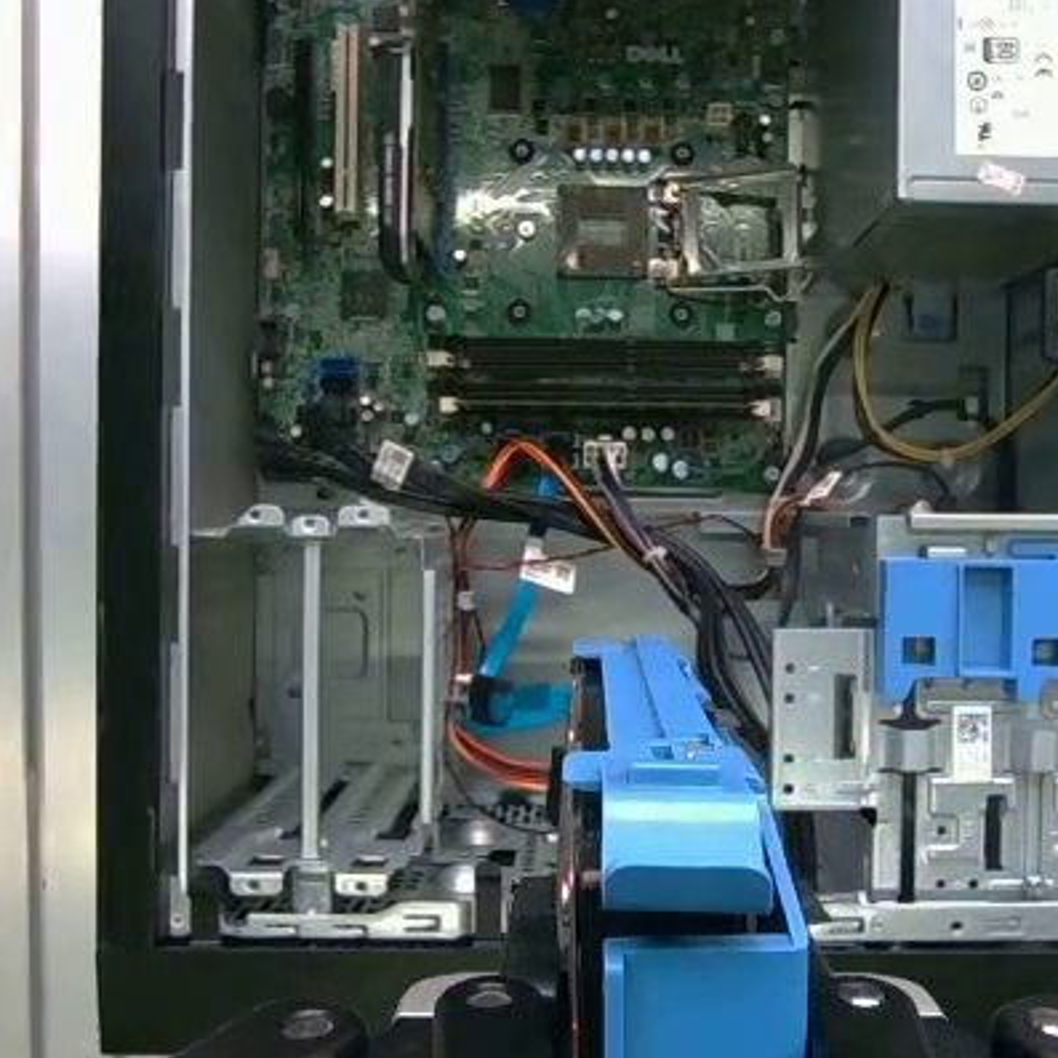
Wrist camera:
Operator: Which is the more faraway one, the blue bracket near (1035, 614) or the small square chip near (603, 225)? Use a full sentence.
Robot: In terms of distance to the camera, between the blue bracket near (1035, 614) and the small square chip near (603, 225) the larger belongs to the small square chip.
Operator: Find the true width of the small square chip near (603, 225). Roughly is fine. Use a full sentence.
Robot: The span of the small square chip near (603, 225) from edge to edge is 4 centimeters.
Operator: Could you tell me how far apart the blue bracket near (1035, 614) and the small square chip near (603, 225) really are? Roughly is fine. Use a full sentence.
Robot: The straight-line distance between the blue bracket near (1035, 614) and the small square chip near (603, 225) is 26 centimeters.
